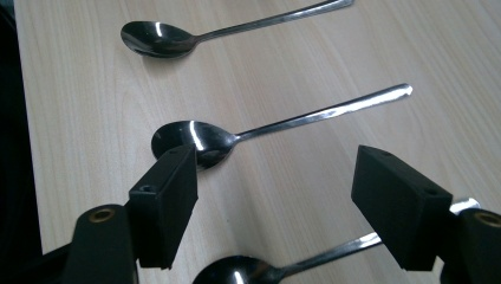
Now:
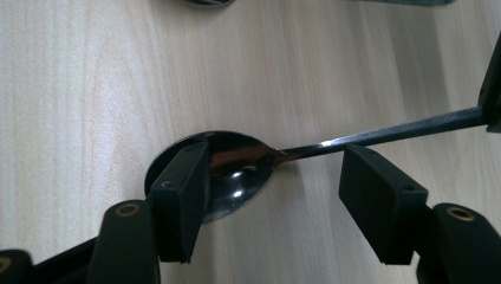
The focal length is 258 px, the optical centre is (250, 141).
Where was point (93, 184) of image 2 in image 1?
[128, 170]
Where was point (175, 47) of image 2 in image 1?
[163, 85]
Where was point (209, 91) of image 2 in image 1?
[186, 105]
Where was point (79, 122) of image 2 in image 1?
[116, 138]
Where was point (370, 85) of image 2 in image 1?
[298, 74]
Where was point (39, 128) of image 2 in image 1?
[97, 145]
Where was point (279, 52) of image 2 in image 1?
[227, 71]
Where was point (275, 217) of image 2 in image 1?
[243, 172]
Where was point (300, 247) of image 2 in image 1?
[265, 190]
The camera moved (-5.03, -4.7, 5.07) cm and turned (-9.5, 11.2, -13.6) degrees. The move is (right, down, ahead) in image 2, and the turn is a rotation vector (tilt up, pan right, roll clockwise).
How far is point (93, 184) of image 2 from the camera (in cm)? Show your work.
Match in image 1: (128, 170)
Lens distortion: small
With the camera's turn undone = (128, 170) rotated by (9.5, -11.2, 13.6) degrees = (60, 88)
Shift in y = 88 - 184 = -96 px
Pixels from centre = 88 - 141 = -53 px
Depth = (focal length × move down - pixels from centre × move ahead) / shift = (258 × (-4.7) - (-53) × 5.07) / (-96) = (-1212.6 - (-268.71)) / (-96) = -943.89 / (-96) = 9.8 cm
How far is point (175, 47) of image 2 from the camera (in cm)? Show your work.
Match in image 1: (163, 85)
Lens distortion: small
With the camera's turn undone = (163, 85) rotated by (9.5, -11.2, 13.6) degrees = (119, 2)
Shift in x = 119 - 175 = -56 px
Pixels from centre = 119 - 250 = -131 px
Depth = (focal length × move right - pixels from centre × move ahead) / shift = (258 × (-5.03) - (-131) × 5.07) / (-56) = (-1297.74 - (-664.17)) / (-56) = -633.57 / (-56) = 11.3 cm
